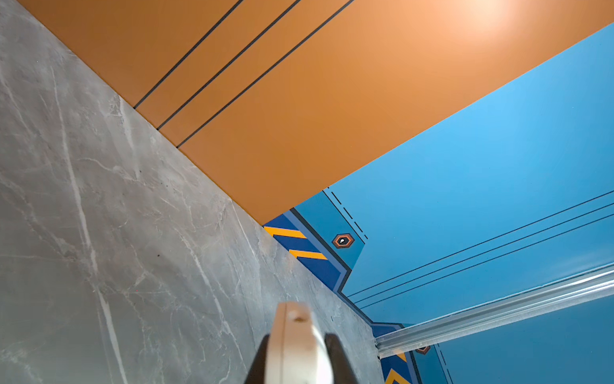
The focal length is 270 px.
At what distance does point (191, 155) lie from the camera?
1.388ft

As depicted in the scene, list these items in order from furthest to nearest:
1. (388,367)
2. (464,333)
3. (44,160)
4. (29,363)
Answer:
(388,367)
(464,333)
(44,160)
(29,363)

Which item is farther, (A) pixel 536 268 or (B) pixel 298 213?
(A) pixel 536 268

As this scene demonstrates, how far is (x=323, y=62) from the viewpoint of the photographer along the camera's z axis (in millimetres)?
348

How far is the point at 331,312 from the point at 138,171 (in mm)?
481

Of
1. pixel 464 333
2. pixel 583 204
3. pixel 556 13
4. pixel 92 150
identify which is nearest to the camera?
pixel 92 150

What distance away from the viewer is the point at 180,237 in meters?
0.34

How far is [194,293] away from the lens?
325 millimetres

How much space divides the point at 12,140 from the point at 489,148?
0.59 metres

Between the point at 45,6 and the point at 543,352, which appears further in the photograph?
the point at 543,352

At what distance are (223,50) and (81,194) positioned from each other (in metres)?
0.22

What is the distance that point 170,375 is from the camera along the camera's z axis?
0.26 metres

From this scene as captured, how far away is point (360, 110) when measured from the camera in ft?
1.27

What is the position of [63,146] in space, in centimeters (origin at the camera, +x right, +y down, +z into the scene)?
(-25.1, -4.4, 26.9)

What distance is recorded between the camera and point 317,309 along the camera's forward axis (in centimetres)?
56.7

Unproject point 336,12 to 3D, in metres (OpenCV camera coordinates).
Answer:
(0.034, -0.197, 0.318)

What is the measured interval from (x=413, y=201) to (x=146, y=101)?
1.516ft

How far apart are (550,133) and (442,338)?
0.58 metres

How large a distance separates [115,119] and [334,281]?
52.8 centimetres

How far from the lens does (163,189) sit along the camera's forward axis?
1.165 ft

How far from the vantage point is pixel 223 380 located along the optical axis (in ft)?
1.01

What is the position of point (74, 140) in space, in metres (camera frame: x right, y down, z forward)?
(-0.250, -0.051, 0.281)

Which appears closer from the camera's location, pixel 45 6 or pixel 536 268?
pixel 45 6
